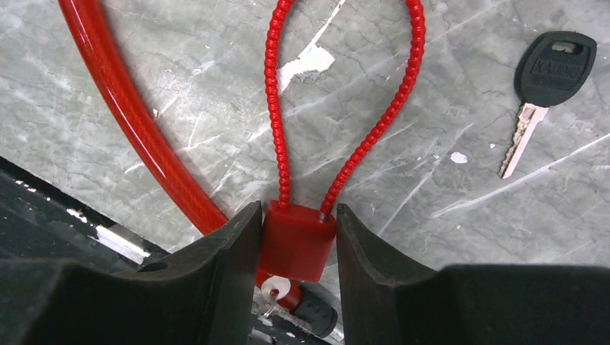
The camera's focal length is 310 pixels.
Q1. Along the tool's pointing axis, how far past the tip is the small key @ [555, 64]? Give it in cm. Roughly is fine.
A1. 3

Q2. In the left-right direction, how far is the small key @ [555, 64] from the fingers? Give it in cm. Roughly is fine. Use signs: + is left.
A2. -10

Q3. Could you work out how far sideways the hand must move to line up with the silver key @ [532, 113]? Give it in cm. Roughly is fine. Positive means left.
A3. -10

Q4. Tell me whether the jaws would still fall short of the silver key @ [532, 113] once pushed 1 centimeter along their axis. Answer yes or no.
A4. Yes.

